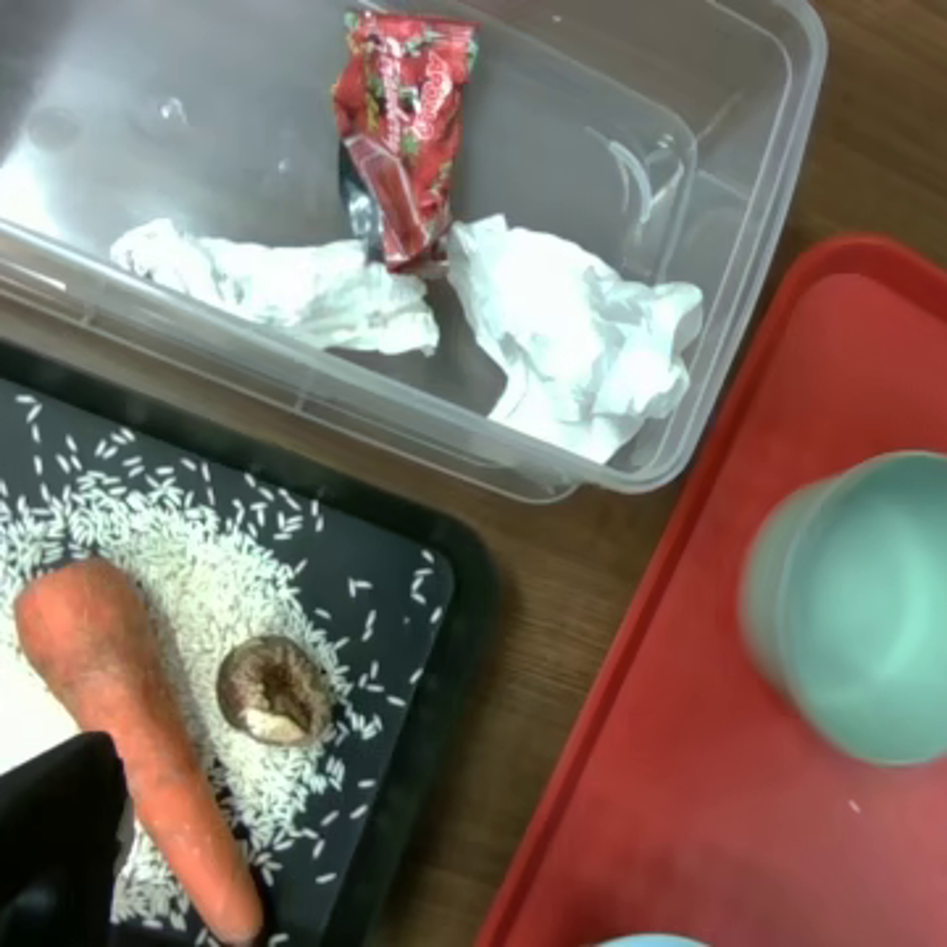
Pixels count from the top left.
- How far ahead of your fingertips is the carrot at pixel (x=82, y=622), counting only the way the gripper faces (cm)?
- The carrot at pixel (x=82, y=622) is 15.6 cm ahead.
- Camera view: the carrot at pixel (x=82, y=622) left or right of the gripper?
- Pretty sure it's left.
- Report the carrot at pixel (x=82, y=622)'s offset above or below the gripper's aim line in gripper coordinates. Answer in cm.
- It's 9.3 cm down in the gripper's frame.
